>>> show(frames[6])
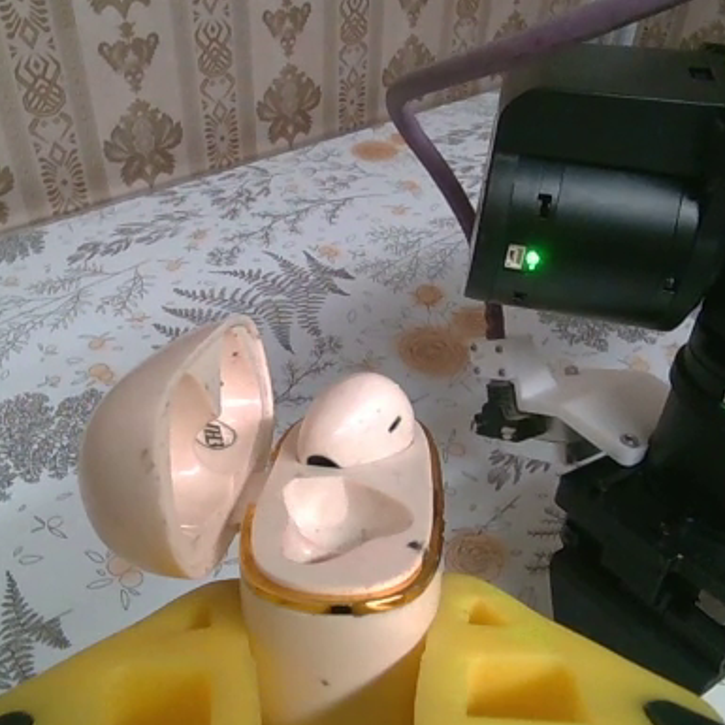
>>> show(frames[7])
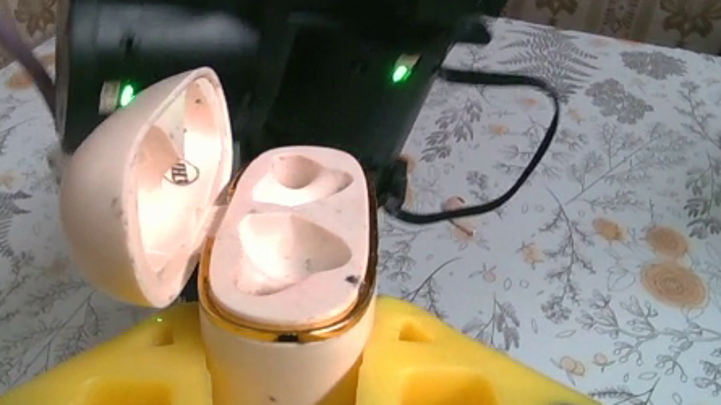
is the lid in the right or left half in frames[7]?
left
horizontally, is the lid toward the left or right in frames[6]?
left
